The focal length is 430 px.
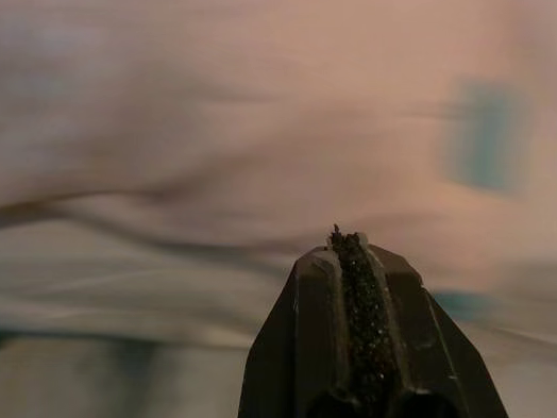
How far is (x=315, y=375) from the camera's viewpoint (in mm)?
61

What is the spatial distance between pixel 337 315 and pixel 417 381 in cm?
1.7

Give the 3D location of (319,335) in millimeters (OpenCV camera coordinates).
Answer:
(7, 20, 67)

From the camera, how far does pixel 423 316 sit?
0.070 m

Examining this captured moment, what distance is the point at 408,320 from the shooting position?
2.73 inches

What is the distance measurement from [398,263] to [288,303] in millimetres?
23

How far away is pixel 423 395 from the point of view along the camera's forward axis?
5.8 cm

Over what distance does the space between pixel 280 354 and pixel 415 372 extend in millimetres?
21

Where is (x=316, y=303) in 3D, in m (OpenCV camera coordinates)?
(0.007, 0.017, 0.074)

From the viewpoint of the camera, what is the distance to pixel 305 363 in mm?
62

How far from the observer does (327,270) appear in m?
0.082

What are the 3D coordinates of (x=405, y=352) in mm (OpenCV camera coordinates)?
(20, 22, 64)

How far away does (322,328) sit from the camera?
0.224ft

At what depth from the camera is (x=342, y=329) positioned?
0.068m

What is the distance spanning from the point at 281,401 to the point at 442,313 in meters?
0.031

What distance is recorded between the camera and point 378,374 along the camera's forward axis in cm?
6.2

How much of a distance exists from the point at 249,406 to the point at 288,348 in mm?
11
